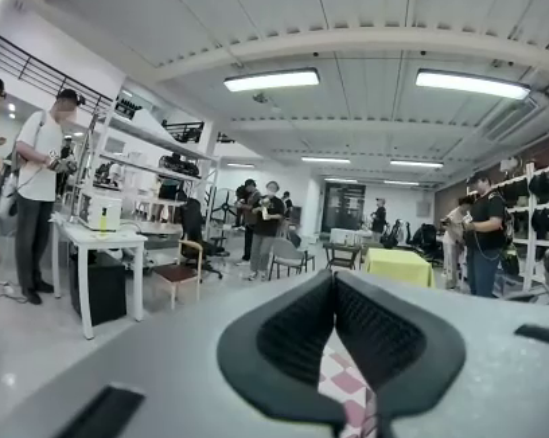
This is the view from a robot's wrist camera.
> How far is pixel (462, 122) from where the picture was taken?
Measured from the camera, pixel (462, 122) is 82.0in away.
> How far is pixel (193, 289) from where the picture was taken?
Measured from the camera, pixel (193, 289) is 105.2in away.
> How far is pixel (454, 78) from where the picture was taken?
Measured from the camera, pixel (454, 78) is 39.7in away.
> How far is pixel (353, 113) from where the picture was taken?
Measured from the camera, pixel (353, 113) is 110.8in away.
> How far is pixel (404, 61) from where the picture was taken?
Measured from the camera, pixel (404, 61) is 54.6in away.
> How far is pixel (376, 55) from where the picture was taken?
Measured from the camera, pixel (376, 55) is 57.3in away.
